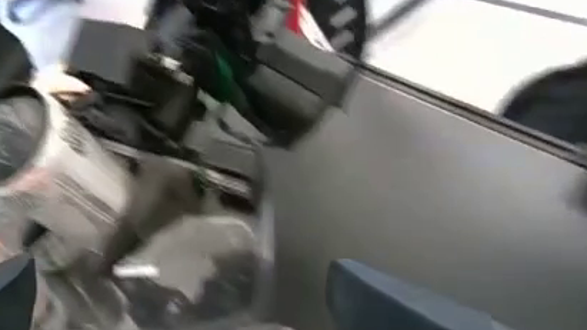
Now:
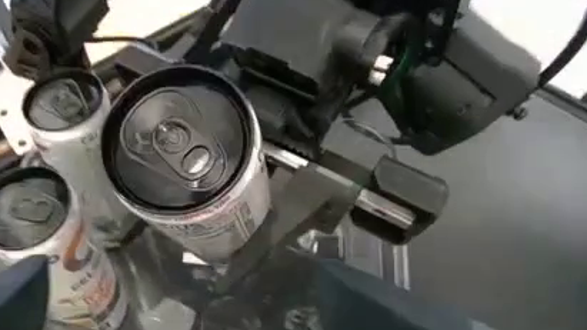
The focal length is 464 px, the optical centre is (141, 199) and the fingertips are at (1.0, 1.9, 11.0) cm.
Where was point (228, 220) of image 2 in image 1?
[55, 190]
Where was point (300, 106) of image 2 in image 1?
[144, 113]
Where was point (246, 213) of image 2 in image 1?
[78, 187]
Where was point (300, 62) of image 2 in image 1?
[111, 72]
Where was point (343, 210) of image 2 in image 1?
[197, 191]
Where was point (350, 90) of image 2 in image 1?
[197, 100]
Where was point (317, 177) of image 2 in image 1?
[161, 163]
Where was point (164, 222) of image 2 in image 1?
out of view
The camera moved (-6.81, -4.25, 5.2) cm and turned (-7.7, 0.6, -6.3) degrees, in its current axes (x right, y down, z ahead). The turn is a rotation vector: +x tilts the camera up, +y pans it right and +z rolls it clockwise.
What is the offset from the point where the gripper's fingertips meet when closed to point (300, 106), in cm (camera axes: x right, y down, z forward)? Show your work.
Same point in image 1: (144, 113)
Lens distortion: small
Corrected for the turn = (144, 113) rotated by (7.7, -0.6, 6.3) degrees = (152, 47)
Parallax in x = 152 − 300 = -148 px
Pixels from centre = 152 − 141 = 11 px
Depth = (focal length × move right − pixels from centre × move ahead) / parallax = (464 × (-6.81) − 11 × 5.2) / (-148) = (-3159.84 − 57.2) / (-148) = -3217.04 / (-148) = 21.7 cm
Right of the camera = (x − centre x) × depth / focal length = (300 − 141) × 21.7 / 464 = 7.4 cm
Down from the camera = (y − centre y) × depth / focal length = (106 − 199) × 21.7 / 464 = -4.3 cm
Offset = (right, down, depth) − fingertips = (7.4, -4.3, 21.7) − (1.0, 1.9, 11.0) = (6.4, -6.2, 10.7) cm
Would closing now pinch that exact spot? no
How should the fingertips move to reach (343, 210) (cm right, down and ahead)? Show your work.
Same point in image 1: (197, 191)
Lens distortion: small
Corrected for the turn = (197, 191) rotated by (7.7, -0.6, 6.3) degrees = (197, 134)
Parallax in x = 197 − 343 = -146 px
Pixels from centre = 197 − 141 = 56 px
Depth = (focal length × move right − pixels from centre × move ahead) / parallax = (464 × (-6.81) − 56 × 5.2) / (-146) = (-3159.84 − 291.2) / (-146) = -3451.04 / (-146) = 23.6 cm
Right of the camera = (x − centre x) × depth / focal length = (343 − 141) × 23.6 / 464 = 10.3 cm
Down from the camera = (y − centre y) × depth / focal length = (210 − 199) × 23.6 / 464 = 0.6 cm
Offset = (right, down, depth) − fingertips = (10.3, 0.6, 23.6) − (1.0, 1.9, 11.0) = (9.3, -1.3, 12.6) cm
Would closing now pinch that exact spot? no
